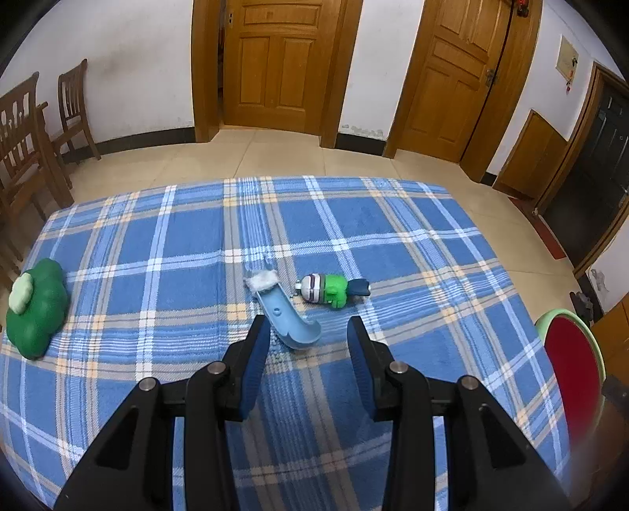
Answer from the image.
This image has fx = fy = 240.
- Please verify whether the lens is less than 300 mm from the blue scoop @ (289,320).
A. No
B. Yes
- B
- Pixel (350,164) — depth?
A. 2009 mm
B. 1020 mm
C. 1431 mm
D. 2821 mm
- C
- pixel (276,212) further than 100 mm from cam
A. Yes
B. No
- A
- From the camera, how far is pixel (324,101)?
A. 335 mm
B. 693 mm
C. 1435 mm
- C
